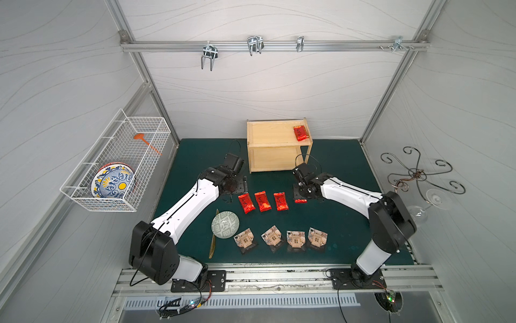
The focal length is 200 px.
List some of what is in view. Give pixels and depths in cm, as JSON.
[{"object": "metal double hook", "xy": [210, 51], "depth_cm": 79.7}, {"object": "aluminium top rail", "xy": [267, 46], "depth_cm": 80.0}, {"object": "green patterned bowl", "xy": [225, 225], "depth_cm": 88.3}, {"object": "small metal hook", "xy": [300, 46], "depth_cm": 79.7}, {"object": "metal clamp hook", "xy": [398, 44], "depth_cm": 78.0}, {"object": "metal loop hook", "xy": [255, 42], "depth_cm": 78.2}]
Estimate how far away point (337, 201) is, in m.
0.610
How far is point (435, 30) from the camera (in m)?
0.776
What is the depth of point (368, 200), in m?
0.510
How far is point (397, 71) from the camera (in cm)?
92.4
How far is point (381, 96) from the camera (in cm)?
104.5
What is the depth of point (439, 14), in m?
0.741
